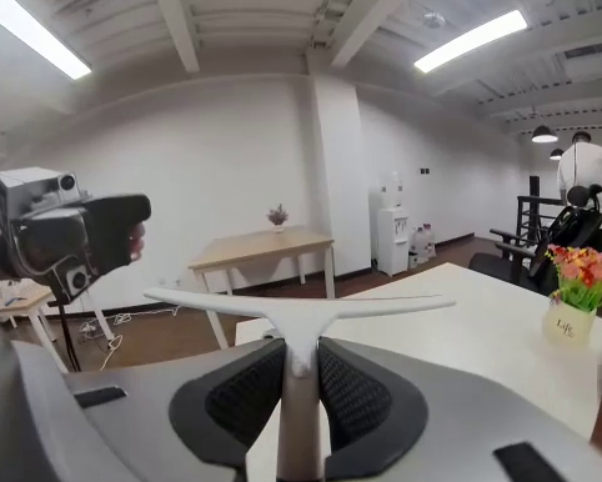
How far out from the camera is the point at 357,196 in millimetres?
2195

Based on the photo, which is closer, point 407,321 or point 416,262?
point 407,321

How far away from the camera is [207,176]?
185.6 cm

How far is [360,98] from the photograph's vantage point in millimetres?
2083

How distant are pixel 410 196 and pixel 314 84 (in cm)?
205.3

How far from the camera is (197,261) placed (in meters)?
1.17

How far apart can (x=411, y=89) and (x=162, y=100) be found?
11.129 ft

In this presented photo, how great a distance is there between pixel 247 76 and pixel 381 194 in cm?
210.8

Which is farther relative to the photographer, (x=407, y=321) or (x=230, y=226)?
(x=230, y=226)

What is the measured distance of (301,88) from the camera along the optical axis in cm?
186.6

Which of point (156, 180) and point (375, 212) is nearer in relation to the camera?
point (156, 180)

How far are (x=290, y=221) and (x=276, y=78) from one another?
5.636 feet

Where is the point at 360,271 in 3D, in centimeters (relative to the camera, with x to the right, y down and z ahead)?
(80.5, 41.8, 248.0)

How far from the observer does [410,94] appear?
2.19 metres

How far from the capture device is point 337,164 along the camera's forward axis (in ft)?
6.67

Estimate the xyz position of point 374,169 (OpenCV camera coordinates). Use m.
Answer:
(0.987, -0.971, 2.358)

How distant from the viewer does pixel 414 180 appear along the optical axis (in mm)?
2552
